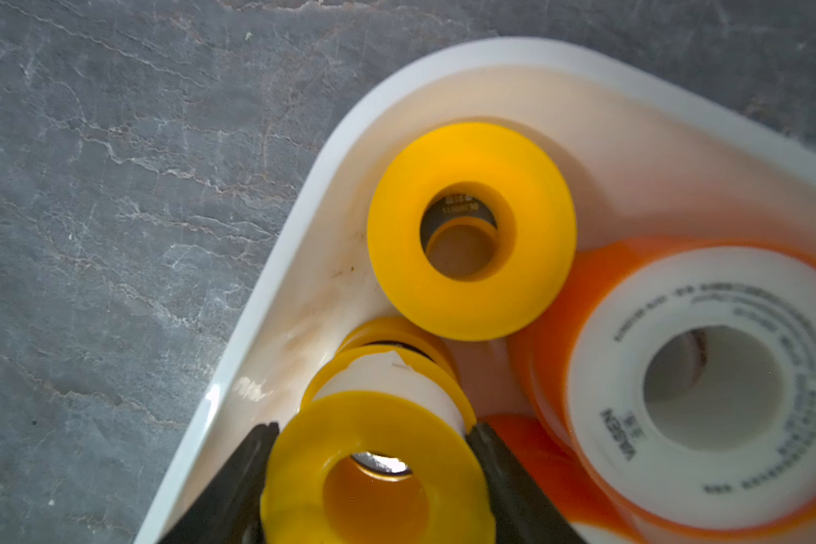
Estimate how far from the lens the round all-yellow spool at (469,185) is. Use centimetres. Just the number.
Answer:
9.8
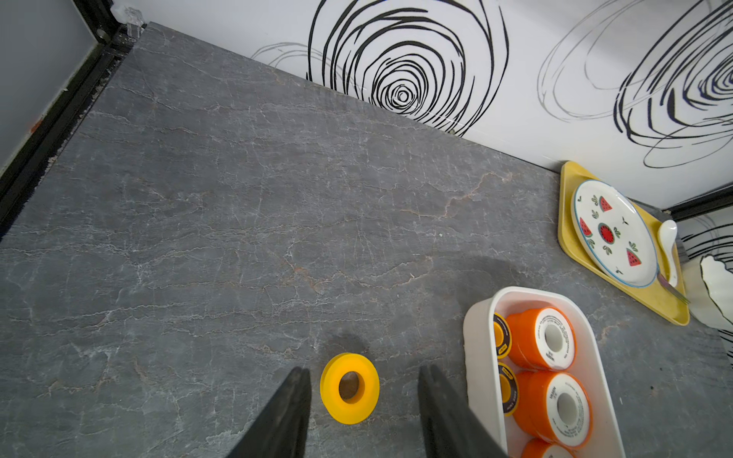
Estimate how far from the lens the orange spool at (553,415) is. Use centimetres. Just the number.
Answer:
28.5
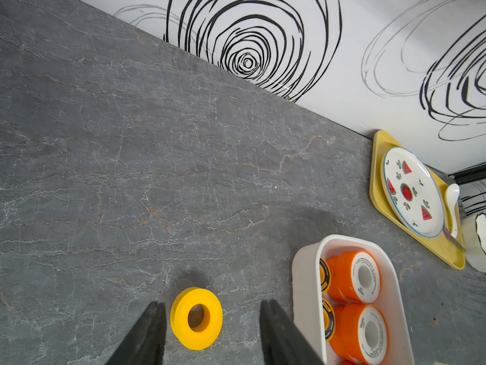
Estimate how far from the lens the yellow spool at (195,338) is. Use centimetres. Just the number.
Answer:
24.6
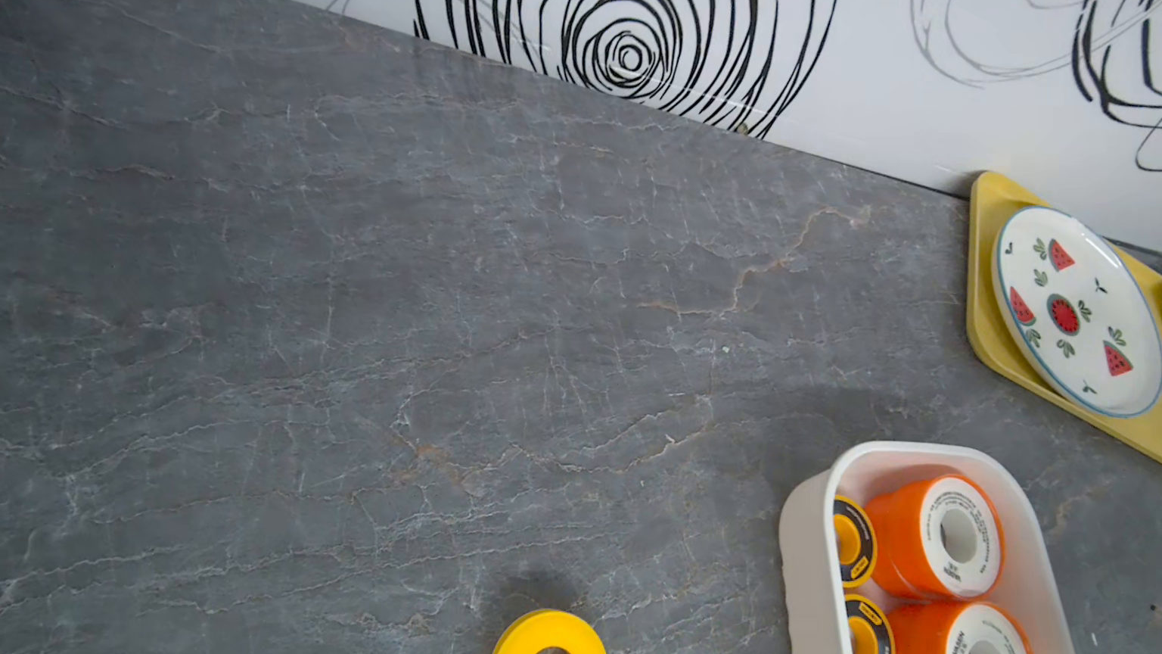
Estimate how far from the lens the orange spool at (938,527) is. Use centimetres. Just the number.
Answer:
31.3
